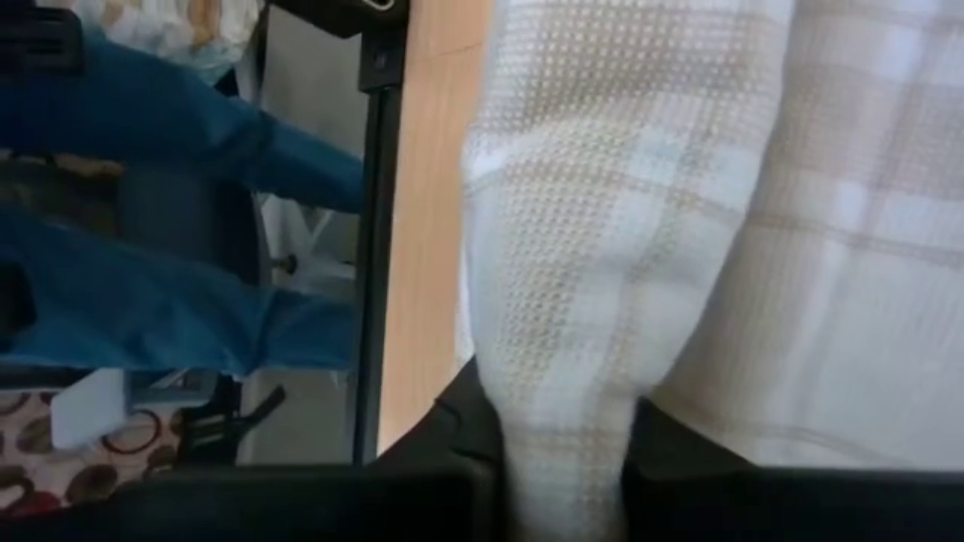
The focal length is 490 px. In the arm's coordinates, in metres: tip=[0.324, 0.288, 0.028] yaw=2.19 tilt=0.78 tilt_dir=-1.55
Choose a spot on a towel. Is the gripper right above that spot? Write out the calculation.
Towel: pixel (564, 437)
Spot straight below the gripper: (584, 347)
Offset right in the image: about 0.027 m, ignoring height (the point only appears left of the landing spot because of the viewpoint)
Offset up in the image: about -0.006 m
Image right, in the arm's axes = (cos(yaw), sin(yaw)) = (cos(2.19), sin(2.19)) = (-0.580, 0.814)
Image up, in the arm's axes = (-sin(yaw), cos(yaw)) = (-0.814, -0.580)
Move = offset right * image right + offset up * image up = 0.027 * (-0.580, 0.814) + (-0.006) * (-0.814, -0.580) = (-0.011, 0.025) m
Target = tip + move = (0.324, 0.288) + (-0.011, 0.025) = (0.313, 0.313) m
Length of the move = sqrt((-0.011)^2 + 0.025^2) = 0.027 m
Lined up (within 0.02 m)? 0.027 >= 0.02, so no
